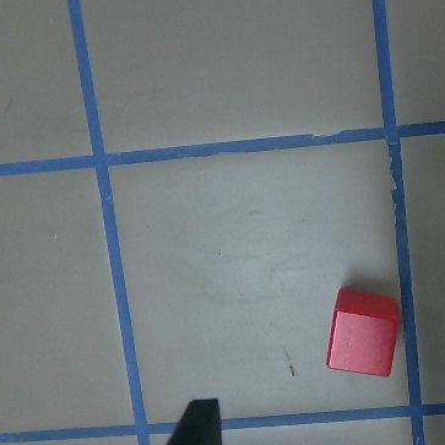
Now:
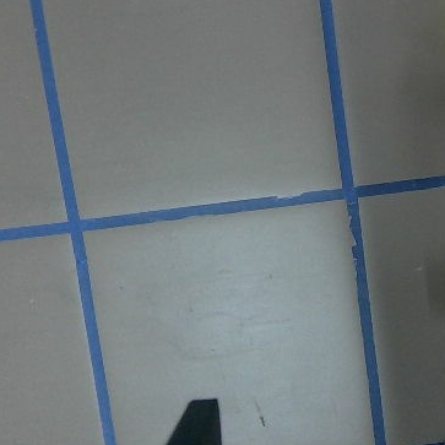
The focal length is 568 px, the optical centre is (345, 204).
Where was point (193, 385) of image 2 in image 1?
[220, 330]
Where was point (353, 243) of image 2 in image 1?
[393, 187]
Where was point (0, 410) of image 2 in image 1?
[24, 348]
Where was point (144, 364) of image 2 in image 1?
[170, 307]
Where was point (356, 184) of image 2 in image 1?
[398, 123]
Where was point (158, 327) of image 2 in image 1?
[186, 269]
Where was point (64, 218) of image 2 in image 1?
[89, 152]
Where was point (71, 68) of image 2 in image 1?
out of view
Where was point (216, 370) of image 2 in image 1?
[245, 316]
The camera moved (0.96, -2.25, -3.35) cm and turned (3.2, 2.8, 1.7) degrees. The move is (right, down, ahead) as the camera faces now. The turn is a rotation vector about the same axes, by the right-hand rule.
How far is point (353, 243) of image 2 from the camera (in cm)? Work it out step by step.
Match in image 1: (393, 187)
Lens distortion: small
Without the rotation = (393, 187) rotated by (-3.2, -2.8, -1.7) degrees = (365, 218)
Disparity in y = 218 - 243 = -25 px
Pixels from centre = 218 - 204 = 14 px
Depth = (focal length * move down - pixels from centre * move ahead) / disparity = (568 * (-2.25) - 14 * (-3.35)) / (-25) = (-1278 - (-46.9)) / (-25) = -1231.1 / (-25) = 49.2 cm
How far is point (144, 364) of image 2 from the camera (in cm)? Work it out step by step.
Match in image 1: (170, 307)
Lens distortion: small
Without the rotation = (170, 307) rotated by (-3.2, -2.8, -1.7) degrees = (140, 348)
Disparity in y = 348 - 364 = -16 px
Pixels from centre = 348 - 204 = 144 px
Depth = (focal length * move down - pixels from centre * move ahead) / disparity = (568 * (-2.25) - 144 * (-3.35)) / (-16) = (-1278 - (-482.4)) / (-16) = -795.6 / (-16) = 49.7 cm
